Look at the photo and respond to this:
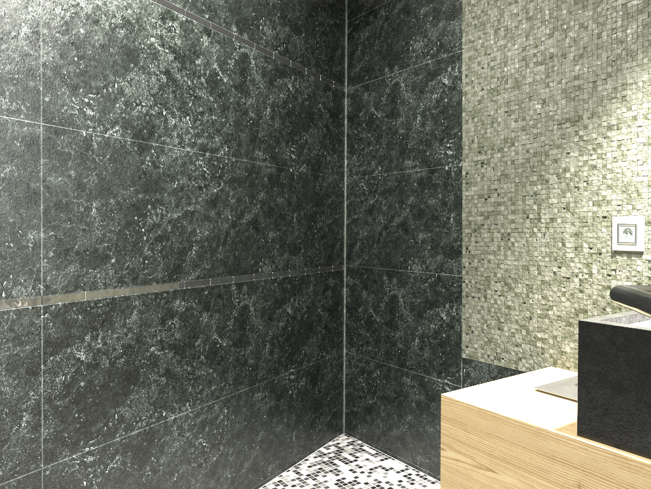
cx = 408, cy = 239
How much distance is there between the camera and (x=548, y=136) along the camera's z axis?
2351mm

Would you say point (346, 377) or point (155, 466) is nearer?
point (155, 466)

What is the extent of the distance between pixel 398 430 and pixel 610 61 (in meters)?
2.19

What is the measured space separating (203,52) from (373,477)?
2233 mm

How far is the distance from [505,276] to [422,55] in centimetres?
128

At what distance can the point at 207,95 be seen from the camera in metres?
2.42

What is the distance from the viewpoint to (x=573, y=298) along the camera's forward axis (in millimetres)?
2264

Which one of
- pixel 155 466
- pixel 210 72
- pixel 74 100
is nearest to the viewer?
pixel 74 100

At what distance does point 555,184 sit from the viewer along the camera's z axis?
233 centimetres

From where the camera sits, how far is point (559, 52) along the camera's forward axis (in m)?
2.31

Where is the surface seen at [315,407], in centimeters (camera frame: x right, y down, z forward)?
(-55, 98, 325)

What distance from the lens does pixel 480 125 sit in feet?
8.70

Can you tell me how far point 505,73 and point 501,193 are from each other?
54cm

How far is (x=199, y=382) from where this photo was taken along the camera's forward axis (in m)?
2.40

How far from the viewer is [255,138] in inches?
107

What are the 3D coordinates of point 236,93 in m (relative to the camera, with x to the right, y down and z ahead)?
(-0.80, -0.68, 2.59)

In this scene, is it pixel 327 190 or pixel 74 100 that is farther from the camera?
pixel 327 190

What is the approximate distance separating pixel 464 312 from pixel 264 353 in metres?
1.03

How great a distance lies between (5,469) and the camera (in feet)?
5.49

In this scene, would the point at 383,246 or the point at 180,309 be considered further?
the point at 383,246

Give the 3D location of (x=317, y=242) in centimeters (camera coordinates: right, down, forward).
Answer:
(-53, 1, 325)

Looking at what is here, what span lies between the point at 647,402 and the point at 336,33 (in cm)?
282

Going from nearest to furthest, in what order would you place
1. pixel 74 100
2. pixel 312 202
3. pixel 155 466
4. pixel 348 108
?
pixel 74 100, pixel 155 466, pixel 312 202, pixel 348 108
